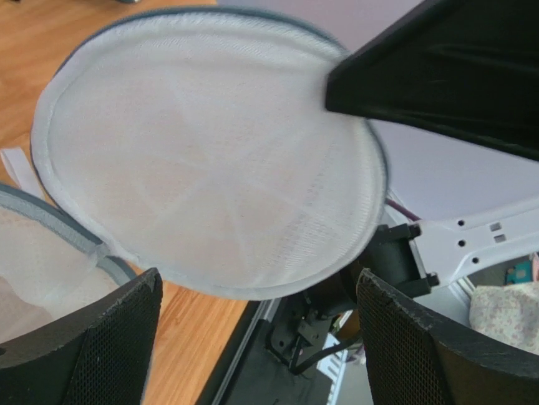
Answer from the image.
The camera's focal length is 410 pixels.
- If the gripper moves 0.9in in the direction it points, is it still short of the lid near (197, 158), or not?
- Yes
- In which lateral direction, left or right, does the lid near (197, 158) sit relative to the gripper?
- Left
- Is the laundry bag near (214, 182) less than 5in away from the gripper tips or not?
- Yes
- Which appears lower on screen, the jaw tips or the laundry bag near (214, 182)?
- The jaw tips
